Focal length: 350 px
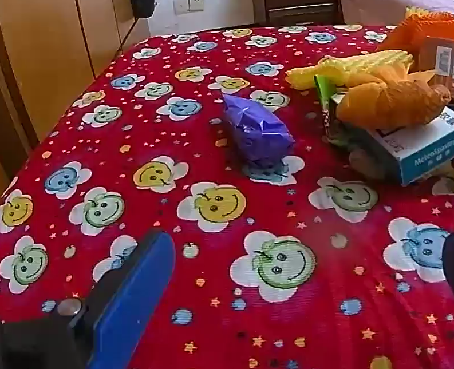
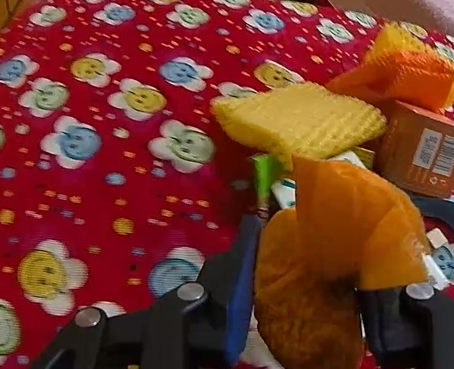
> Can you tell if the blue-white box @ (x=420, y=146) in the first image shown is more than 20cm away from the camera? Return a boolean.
False
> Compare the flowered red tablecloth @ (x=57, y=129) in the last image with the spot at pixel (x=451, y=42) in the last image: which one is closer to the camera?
The flowered red tablecloth @ (x=57, y=129) in the last image
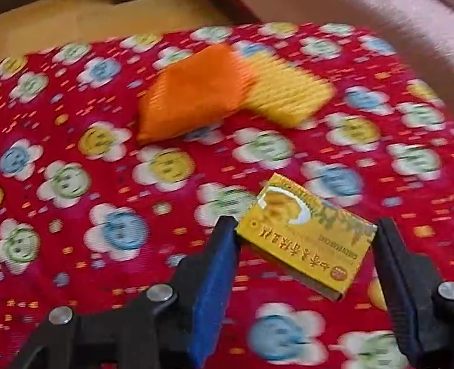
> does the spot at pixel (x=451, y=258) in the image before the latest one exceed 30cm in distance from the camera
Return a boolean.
False
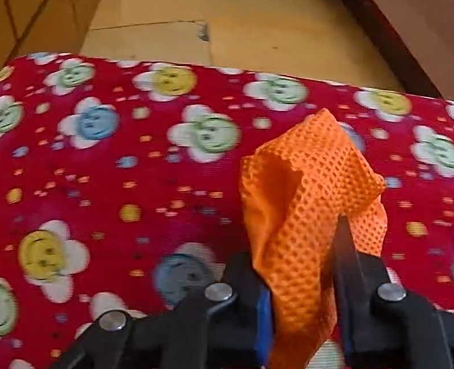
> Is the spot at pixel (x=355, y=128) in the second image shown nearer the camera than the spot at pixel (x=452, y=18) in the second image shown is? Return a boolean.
True
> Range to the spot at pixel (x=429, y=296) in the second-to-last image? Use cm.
7.1cm
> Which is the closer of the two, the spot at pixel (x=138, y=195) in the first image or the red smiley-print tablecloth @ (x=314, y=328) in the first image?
The red smiley-print tablecloth @ (x=314, y=328) in the first image
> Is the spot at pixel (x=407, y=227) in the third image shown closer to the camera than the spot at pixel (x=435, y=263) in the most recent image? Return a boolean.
False
